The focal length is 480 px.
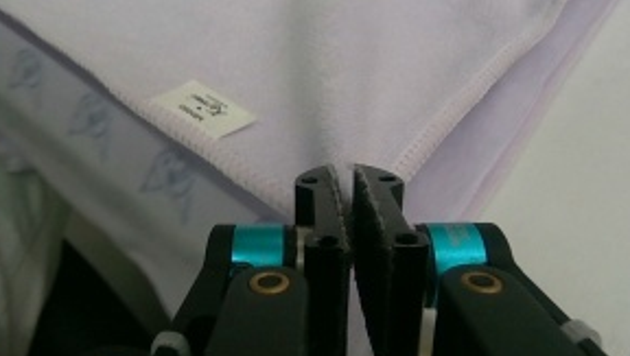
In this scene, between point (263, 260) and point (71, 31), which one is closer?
point (263, 260)

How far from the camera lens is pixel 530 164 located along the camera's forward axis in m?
0.176

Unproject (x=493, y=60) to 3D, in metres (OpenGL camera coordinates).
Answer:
(0.067, 0.044, -0.182)

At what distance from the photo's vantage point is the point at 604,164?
175 mm

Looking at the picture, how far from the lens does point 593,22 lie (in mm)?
215

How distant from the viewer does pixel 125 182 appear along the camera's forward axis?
0.160 m

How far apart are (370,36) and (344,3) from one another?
0.022m

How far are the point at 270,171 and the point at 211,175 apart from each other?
0.065ft

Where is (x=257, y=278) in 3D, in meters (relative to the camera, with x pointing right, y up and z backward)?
(-0.009, -0.015, -0.071)

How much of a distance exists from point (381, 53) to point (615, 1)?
4.88 inches

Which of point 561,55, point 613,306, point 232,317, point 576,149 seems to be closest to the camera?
point 232,317

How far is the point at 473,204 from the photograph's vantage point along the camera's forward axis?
0.166 m

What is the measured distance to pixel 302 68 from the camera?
6.84 inches

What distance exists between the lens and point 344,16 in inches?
7.50

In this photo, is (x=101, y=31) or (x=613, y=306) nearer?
(x=613, y=306)

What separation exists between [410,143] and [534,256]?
0.188 feet

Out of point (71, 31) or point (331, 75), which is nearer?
point (331, 75)

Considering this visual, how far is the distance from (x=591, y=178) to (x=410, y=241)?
0.409 ft

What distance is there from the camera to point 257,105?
0.166 m

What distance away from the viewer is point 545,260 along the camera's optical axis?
155mm

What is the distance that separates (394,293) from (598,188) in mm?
127

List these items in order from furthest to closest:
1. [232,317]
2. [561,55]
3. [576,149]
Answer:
1. [561,55]
2. [576,149]
3. [232,317]

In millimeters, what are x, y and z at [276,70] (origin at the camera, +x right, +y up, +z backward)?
(-14, 39, -176)
